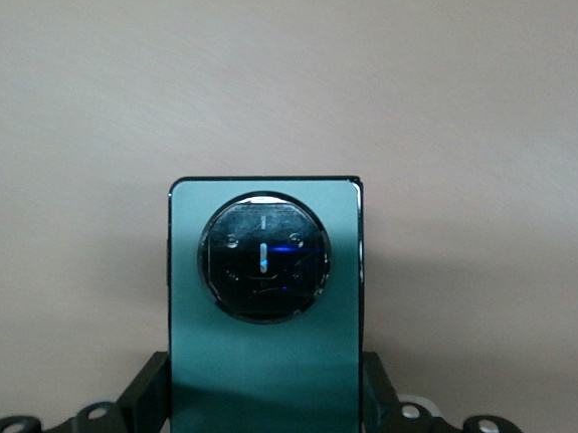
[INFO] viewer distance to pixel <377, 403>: 11.9 centimetres
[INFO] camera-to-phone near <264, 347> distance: 13.2 centimetres
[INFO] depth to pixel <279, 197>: 12.8 centimetres
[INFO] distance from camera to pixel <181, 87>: 19.1 centimetres
